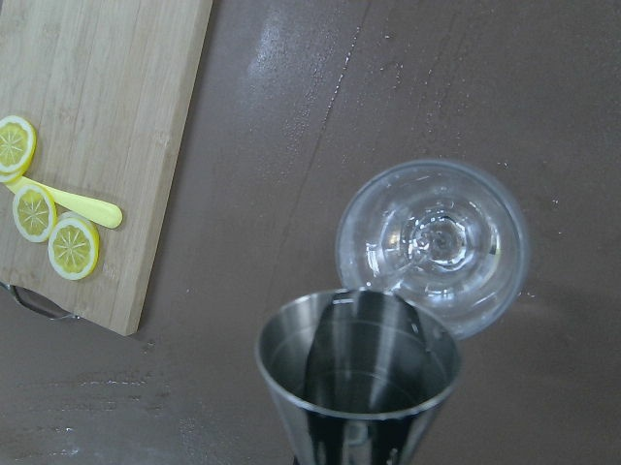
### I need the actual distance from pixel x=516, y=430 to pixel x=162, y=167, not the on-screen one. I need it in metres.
0.351

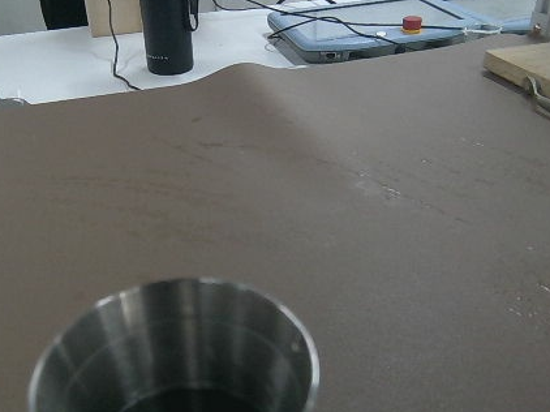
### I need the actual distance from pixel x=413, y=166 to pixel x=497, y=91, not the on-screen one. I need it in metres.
0.163

